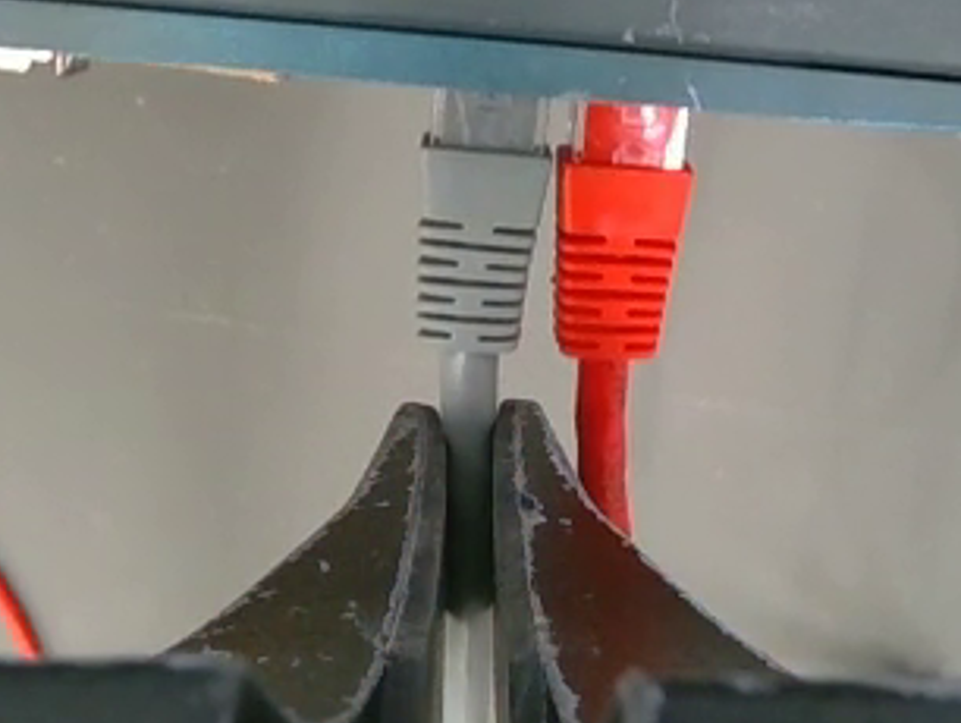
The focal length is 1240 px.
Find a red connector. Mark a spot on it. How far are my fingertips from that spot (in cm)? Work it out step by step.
Where the fingertips would meet: at (477, 416), depth ≈ 14.9 cm
Red connector: at (623, 183), depth ≈ 12.9 cm
Forward = object depth - fingertip depth = 12.9 - 14.9 = -2.0 cm
Right of the fingertips ≈ 1.6 cm
Down from the fingertips ≈ -2.7 cm
Distance = sqrt(forward^2 + right^2 + down^2) = sqrt((-2.0)^2 + 1.6^2 + (-2.7)^2) = 3.7 cm
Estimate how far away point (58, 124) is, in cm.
40.8
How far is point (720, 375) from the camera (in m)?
0.429
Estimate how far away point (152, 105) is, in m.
0.407
